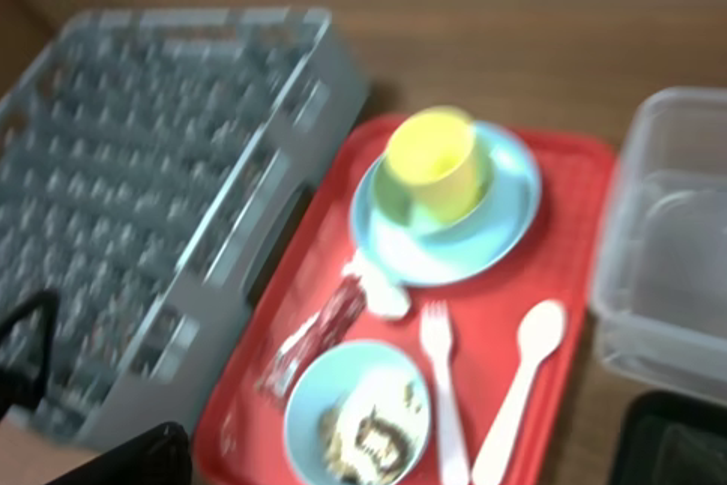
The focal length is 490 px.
The gripper won't move. Which way, right or left in this image, does the red tray at (542, 272) have to travel to get in line with it?
left
left or right: gripper position relative to the light blue plate at (439, 260) in the image?
left
